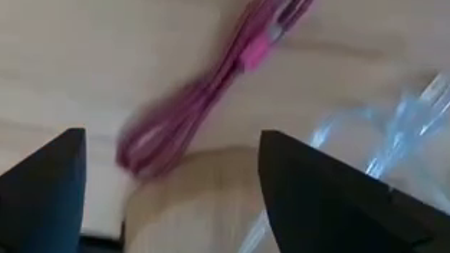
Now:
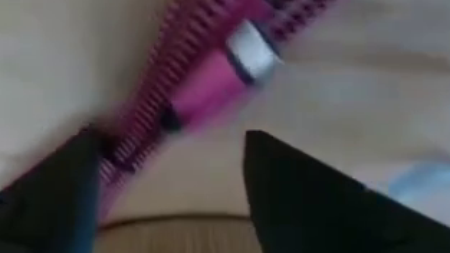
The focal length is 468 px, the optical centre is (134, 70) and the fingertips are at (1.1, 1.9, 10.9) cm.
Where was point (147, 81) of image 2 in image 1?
[229, 50]
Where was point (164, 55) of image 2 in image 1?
[239, 37]
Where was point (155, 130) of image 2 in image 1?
[230, 72]
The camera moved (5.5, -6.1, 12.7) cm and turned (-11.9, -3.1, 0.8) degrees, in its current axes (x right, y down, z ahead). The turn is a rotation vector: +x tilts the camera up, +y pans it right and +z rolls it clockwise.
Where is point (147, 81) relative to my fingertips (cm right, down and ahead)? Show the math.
Same point in image 1: (229, 50)
Lens distortion: small
Without the rotation = (229, 50) rotated by (11.9, 3.1, -0.8) degrees = (258, -52)
Disparity in y = -52 - 81 = -133 px
Pixels from centre = -52 - 70 = -122 px
Depth = (focal length * move down - pixels from centre * move ahead) / disparity = (468 * (-6.1) - (-122) * 12.7) / (-133) = (-2854.8 - (-1549.4)) / (-133) = -1305.4 / (-133) = 9.8 cm
Right of the camera = (x - centre x) * depth / focal length = (147 - 134) * 9.8 / 468 = 0.3 cm
Down from the camera = (y - centre y) * depth / focal length = (81 - 70) * 9.8 / 468 = 0.2 cm
From the fingertips = (right, down, depth) - fingertips = (0.3, 0.2, 9.8) - (1.1, 1.9, 10.9) = (-0.8, -1.7, -1.1) cm
Would the fingertips close on that exact spot? no
